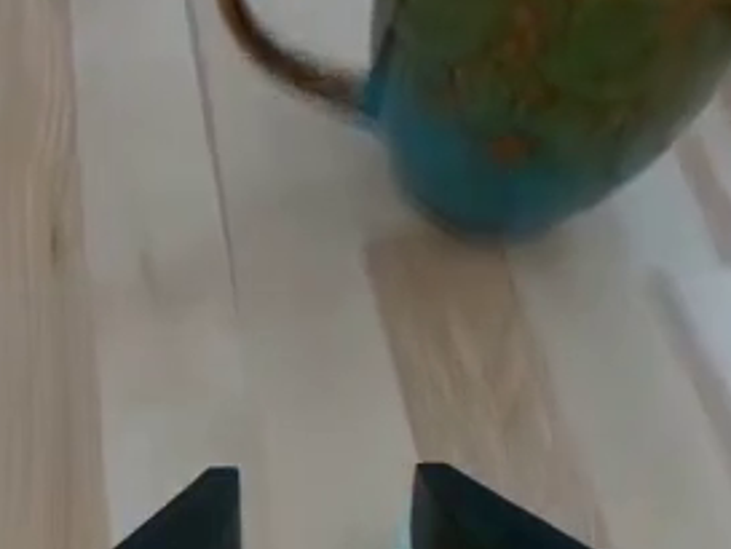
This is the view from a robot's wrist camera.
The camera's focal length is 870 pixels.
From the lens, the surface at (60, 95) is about 29.7 centimeters away.
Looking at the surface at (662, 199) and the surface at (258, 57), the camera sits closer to the surface at (258, 57).
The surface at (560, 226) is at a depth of 29.8 centimeters.
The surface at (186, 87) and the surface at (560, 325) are 15.2 centimeters apart.
